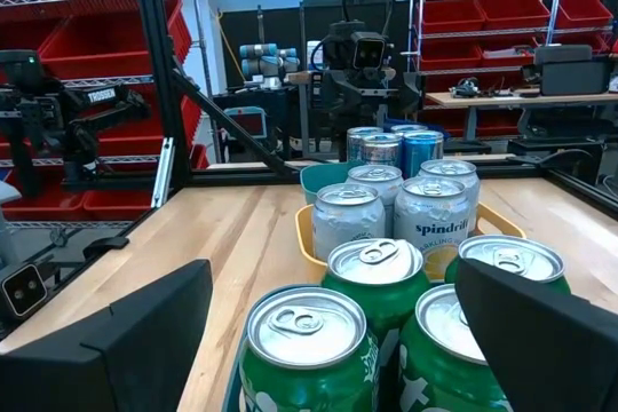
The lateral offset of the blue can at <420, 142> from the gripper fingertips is 141 mm right.
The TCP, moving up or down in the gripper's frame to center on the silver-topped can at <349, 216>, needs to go 57 mm down.
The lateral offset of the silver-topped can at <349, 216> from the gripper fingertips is 30 mm right.
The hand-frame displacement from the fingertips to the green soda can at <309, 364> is 7 mm left, 53 mm down and 19 mm forward.
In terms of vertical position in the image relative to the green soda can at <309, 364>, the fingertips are further up.
